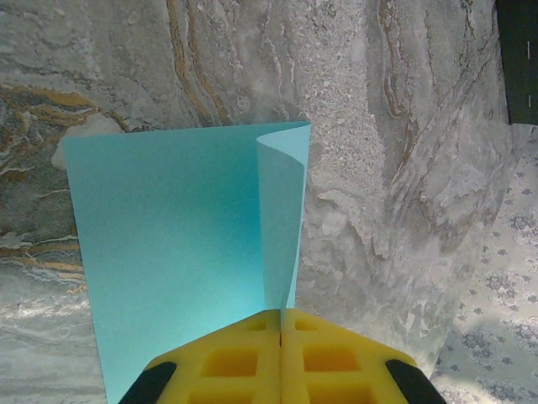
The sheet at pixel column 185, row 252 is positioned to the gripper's left.
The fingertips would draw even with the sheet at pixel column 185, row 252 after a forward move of three centimetres.
